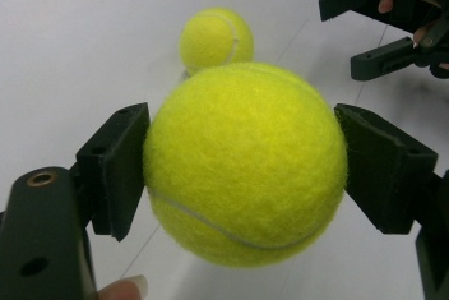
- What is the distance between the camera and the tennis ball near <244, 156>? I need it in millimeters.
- 59 millimeters.
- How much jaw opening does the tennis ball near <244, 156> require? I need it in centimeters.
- Looks like 5.3 centimeters.
